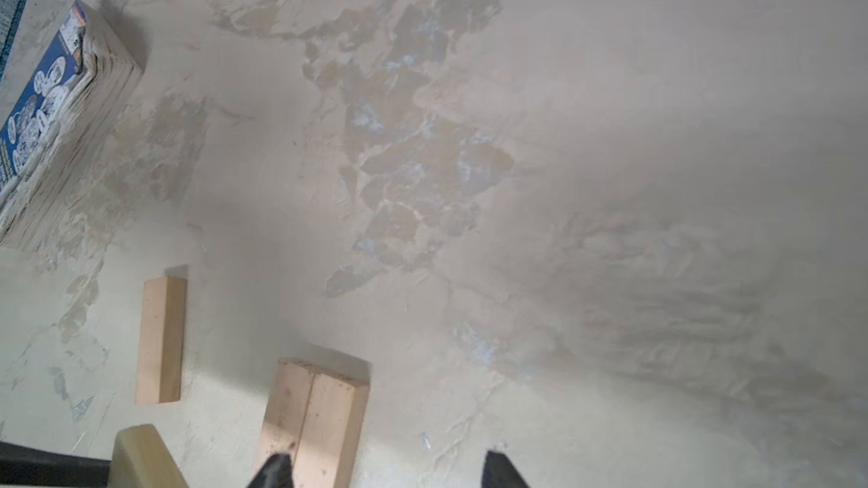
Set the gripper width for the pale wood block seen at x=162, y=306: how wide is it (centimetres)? Roughly 2.8cm.
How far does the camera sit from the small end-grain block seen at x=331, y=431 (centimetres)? Roughly 19.2cm.
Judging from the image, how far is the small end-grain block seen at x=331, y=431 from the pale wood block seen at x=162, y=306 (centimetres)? Roughly 14.6cm.
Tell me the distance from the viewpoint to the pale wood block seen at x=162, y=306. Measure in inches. Roughly 10.4in.
